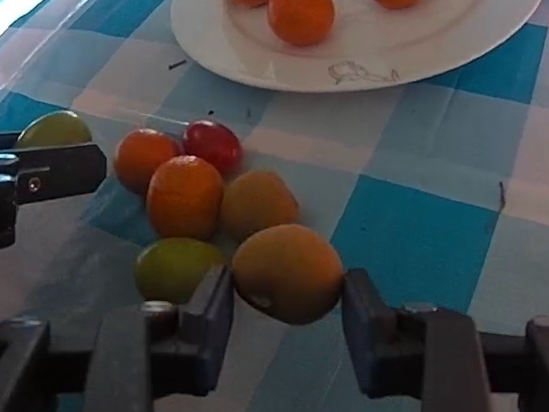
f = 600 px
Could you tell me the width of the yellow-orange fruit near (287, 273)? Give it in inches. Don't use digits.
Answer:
One inch
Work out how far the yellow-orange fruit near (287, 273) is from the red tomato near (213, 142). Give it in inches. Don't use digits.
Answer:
Four inches
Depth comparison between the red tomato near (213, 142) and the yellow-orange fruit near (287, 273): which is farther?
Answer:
The red tomato
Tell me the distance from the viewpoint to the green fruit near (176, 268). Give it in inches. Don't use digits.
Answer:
Eight inches
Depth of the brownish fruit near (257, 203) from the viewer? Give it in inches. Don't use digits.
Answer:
Eight inches
